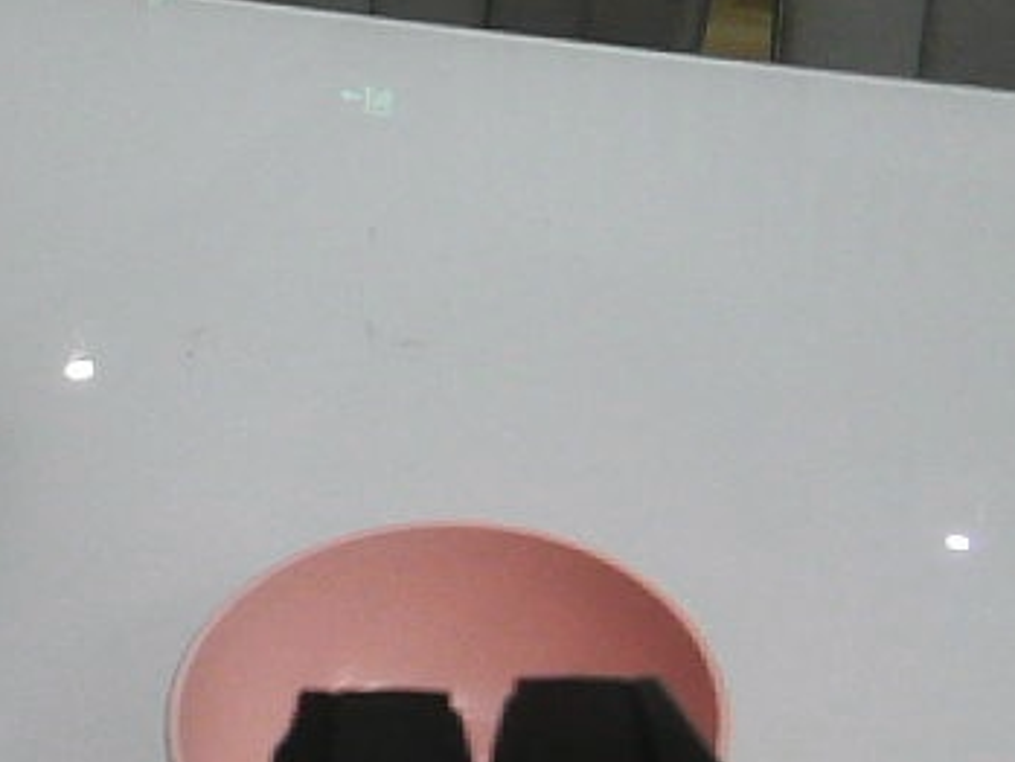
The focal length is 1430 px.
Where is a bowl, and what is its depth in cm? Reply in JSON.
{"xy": [452, 609], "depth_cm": 41.0}
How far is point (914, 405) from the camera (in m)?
0.561
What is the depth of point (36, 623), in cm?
45.5
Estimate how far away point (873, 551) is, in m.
0.487
